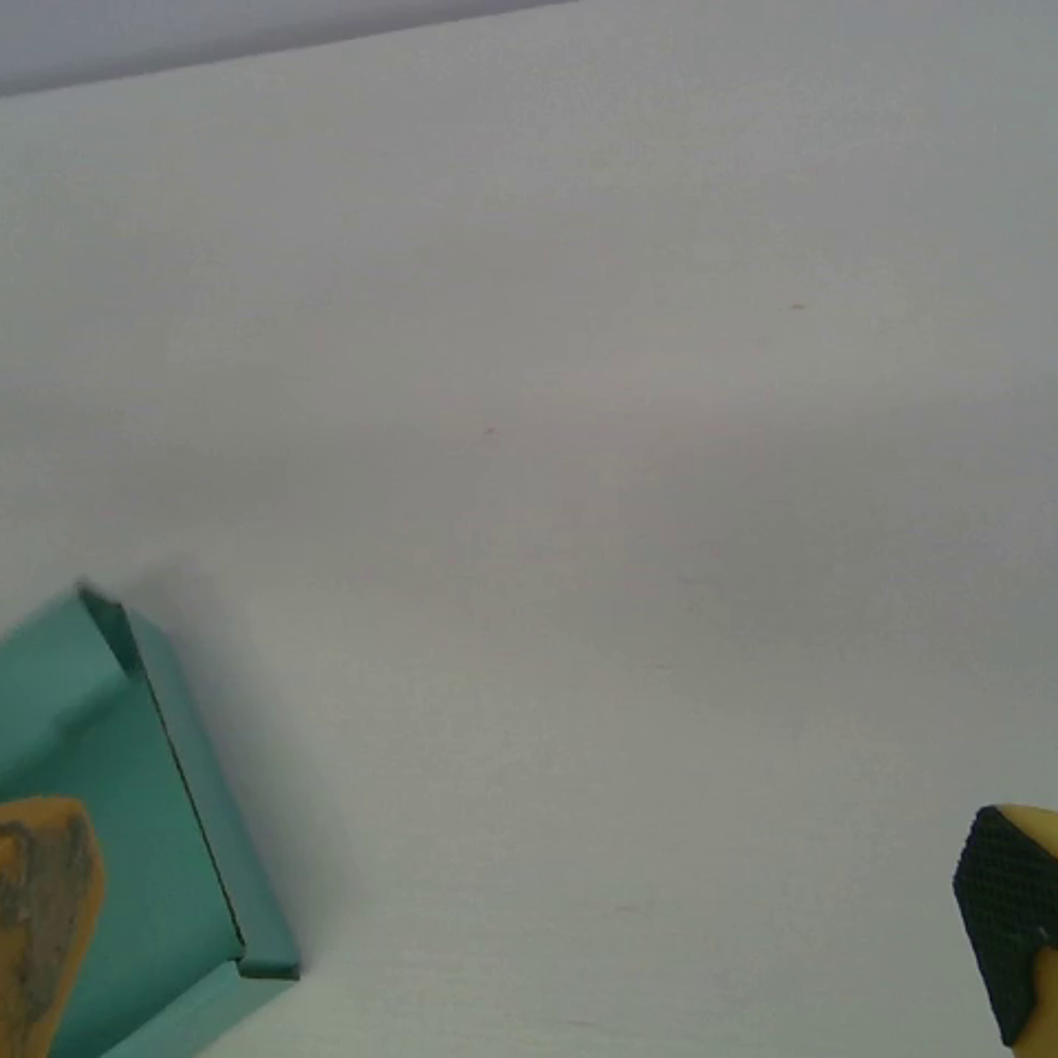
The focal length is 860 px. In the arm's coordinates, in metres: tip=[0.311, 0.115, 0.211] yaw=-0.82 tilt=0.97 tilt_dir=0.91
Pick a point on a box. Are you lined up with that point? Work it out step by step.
Box: at (78, 772)
Where the gripper would land, going straight down: (677, 941)
Gap right in the picture ≈ -0.224 m
Gap up in the picture ≈ 0.063 m
Picture right, in the arm's axes = (cos(yaw), sin(yaw)) = (cos(-0.82), sin(-0.82)) = (0.682, -0.731)
Picture up, in the arm's axes = (-sin(yaw), cos(yaw)) = (0.731, 0.682)
Move = gap right * picture right + gap up * picture up = -0.224 * (0.682, -0.731) + 0.063 * (0.731, 0.682) = (-0.107, 0.207) m
Target = tip + move = (0.311, 0.115) + (-0.107, 0.207) = (0.204, 0.322) m
Distance to move = sqrt((-0.107)^2 + 0.207^2) = 0.233 m
Lined up (within 0.02 m)? 0.233 >= 0.02, so no
